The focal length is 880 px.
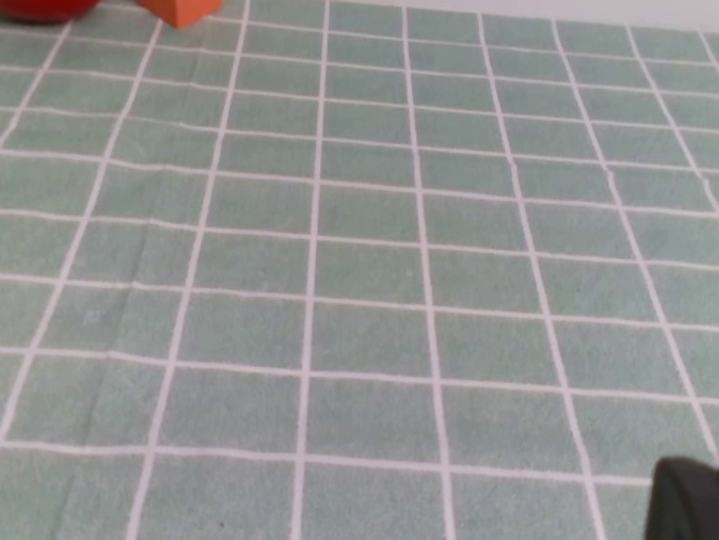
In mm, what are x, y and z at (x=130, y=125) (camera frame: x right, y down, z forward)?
(-108, -68, 415)

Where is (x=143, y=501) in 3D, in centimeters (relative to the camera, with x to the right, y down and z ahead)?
(-6.4, 6.9, 26.1)

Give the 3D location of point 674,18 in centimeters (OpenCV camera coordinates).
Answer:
(19.0, -15.2, 53.7)

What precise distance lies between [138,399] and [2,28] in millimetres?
275

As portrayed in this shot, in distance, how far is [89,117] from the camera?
41.7 centimetres

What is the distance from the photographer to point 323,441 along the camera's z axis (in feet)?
0.932

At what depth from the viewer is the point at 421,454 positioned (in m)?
0.285

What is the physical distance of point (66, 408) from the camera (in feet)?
0.931

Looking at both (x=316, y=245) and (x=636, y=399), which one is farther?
(x=316, y=245)

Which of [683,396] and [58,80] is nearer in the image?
[683,396]

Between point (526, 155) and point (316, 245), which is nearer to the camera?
point (316, 245)

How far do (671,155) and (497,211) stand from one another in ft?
0.359

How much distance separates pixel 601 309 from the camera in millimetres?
348

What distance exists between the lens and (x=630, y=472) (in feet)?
0.952

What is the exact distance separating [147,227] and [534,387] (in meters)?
0.166

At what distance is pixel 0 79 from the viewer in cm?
43.3

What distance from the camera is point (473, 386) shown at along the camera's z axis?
1.016ft

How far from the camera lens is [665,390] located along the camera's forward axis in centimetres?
31.9

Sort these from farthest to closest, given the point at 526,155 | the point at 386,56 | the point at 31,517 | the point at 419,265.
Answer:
the point at 386,56, the point at 526,155, the point at 419,265, the point at 31,517

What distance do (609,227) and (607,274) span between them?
3.2cm

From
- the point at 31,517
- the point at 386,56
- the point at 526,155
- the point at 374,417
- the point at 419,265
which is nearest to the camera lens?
the point at 31,517

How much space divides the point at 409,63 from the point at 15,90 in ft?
0.666

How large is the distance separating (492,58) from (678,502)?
420 mm
